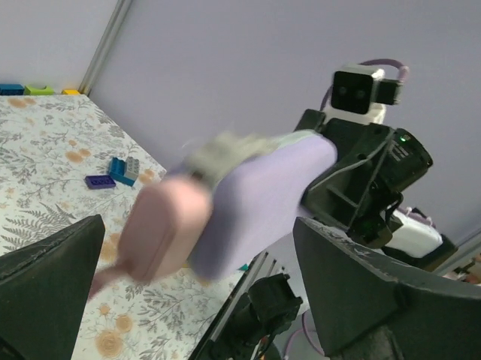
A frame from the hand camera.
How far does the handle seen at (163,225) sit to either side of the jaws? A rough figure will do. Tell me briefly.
Should be 13 millimetres left.
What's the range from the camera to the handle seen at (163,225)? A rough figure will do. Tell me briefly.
Roughly 133 millimetres.
